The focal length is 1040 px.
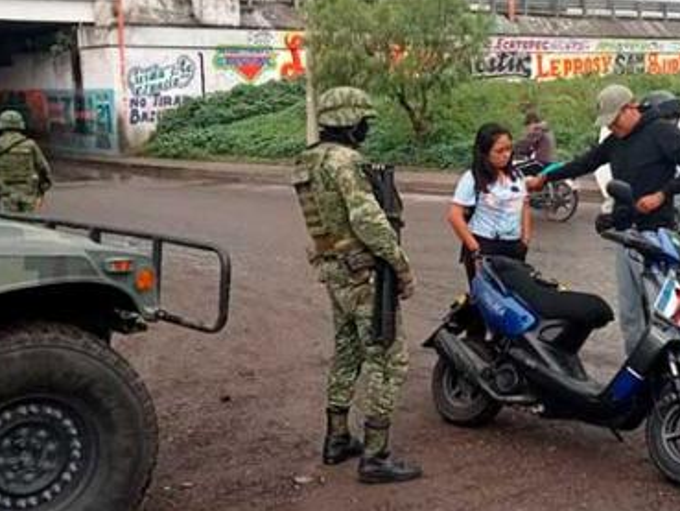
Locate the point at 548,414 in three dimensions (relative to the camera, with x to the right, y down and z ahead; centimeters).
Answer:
(101, 77, 499)

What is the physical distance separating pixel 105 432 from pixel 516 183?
9.49ft

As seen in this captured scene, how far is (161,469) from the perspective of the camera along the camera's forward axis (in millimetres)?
4839

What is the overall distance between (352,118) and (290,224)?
9420 mm

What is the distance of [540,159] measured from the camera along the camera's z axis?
14.1 metres

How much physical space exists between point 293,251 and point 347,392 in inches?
264

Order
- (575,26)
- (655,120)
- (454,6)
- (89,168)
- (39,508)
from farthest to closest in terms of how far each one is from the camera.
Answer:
(575,26)
(89,168)
(454,6)
(655,120)
(39,508)

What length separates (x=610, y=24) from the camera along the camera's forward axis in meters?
39.8

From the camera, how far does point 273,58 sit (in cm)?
3155

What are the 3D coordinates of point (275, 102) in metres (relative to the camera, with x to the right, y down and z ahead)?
(-1.83, -4.37, 29.57)

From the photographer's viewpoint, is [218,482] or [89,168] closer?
[218,482]

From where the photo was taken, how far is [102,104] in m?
29.9

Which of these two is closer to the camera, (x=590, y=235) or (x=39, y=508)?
(x=39, y=508)

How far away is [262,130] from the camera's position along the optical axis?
27.0m

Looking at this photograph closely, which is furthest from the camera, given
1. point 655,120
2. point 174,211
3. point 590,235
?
point 174,211

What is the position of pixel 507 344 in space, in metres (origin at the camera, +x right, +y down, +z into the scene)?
(0.84, 0.44, 5.13)

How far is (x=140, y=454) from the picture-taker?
393cm

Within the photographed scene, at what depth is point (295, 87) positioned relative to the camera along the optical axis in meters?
30.4

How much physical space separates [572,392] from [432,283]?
4.56 m

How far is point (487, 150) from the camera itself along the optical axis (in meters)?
5.58

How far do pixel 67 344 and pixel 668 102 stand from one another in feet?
11.8

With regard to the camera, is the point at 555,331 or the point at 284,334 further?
the point at 284,334

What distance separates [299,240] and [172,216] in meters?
3.48
